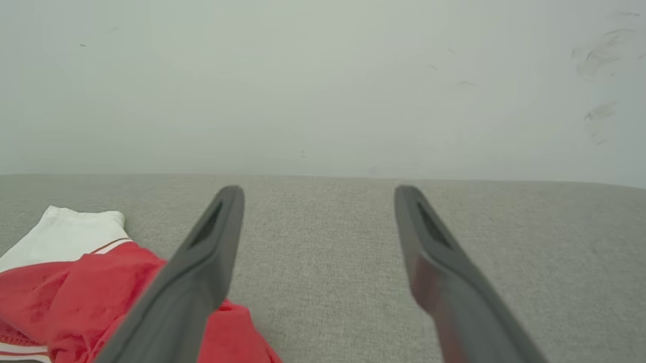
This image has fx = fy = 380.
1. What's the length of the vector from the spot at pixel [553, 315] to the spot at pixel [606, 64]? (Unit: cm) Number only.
45.5
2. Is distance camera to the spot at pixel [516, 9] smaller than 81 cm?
yes
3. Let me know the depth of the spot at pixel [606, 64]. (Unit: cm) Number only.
55.5
